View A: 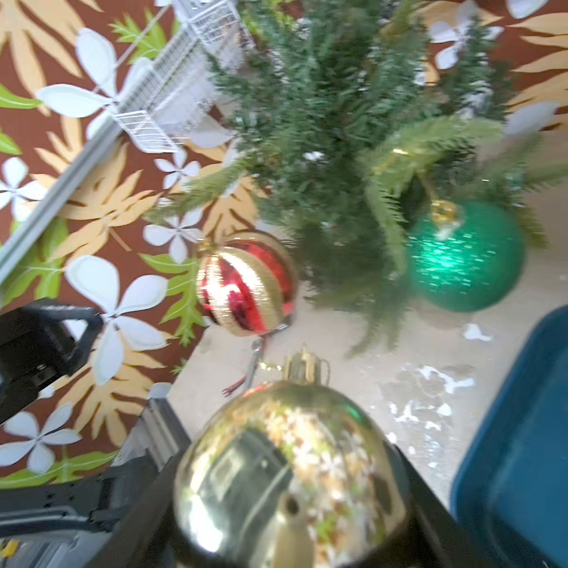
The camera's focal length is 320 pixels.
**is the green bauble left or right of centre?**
right

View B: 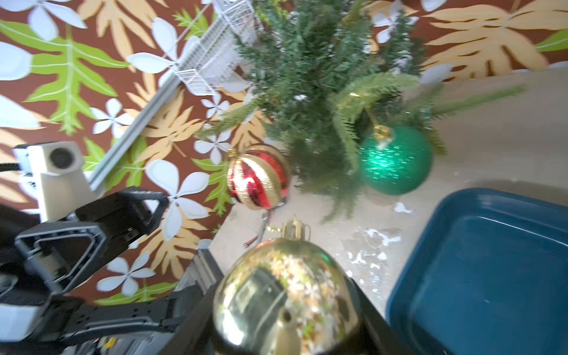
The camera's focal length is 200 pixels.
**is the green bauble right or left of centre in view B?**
right

